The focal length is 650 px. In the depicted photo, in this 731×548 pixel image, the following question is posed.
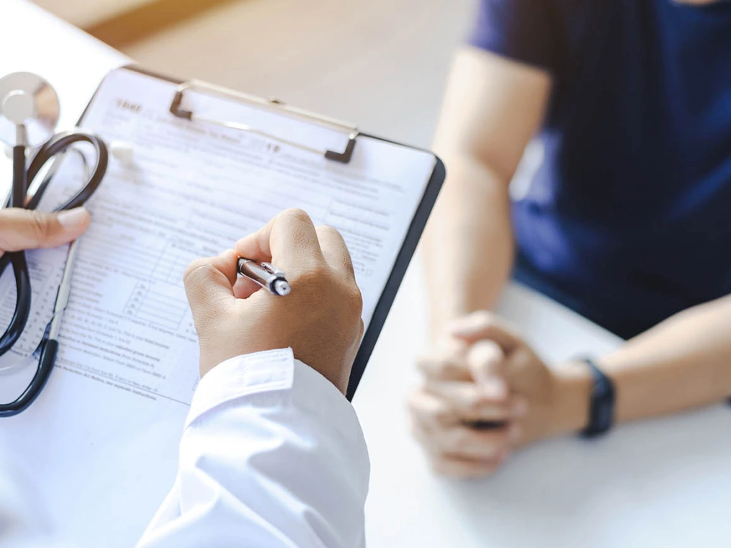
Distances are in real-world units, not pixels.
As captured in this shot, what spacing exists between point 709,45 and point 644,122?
0.10 metres

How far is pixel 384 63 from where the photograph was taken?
1.71 meters

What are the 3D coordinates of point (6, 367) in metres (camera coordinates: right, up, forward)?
(-0.26, -0.07, 0.48)

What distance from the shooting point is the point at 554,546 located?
528 mm

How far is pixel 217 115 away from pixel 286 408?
0.29 m

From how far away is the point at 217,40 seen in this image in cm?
171

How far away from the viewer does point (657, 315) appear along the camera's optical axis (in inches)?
32.9

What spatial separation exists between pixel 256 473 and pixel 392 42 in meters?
1.58

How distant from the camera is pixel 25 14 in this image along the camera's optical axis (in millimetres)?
738

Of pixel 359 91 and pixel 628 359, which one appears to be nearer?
pixel 628 359

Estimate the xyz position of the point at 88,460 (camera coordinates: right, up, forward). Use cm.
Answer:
(-19, -13, 45)

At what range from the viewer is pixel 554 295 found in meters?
0.88

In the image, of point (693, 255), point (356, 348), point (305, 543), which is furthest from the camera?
point (693, 255)

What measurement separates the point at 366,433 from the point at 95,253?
0.28 meters

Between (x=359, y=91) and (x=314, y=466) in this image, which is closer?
(x=314, y=466)

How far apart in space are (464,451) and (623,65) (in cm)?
47

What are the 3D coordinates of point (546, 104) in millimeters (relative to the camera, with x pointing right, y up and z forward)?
(225, 210, 804)

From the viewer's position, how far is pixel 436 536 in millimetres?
527

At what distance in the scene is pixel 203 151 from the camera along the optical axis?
551 millimetres

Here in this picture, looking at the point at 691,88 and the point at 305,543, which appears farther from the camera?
the point at 691,88

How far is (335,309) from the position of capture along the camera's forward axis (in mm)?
423

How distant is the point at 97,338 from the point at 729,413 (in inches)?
21.8

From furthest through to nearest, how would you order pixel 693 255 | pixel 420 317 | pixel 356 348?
pixel 693 255 → pixel 420 317 → pixel 356 348
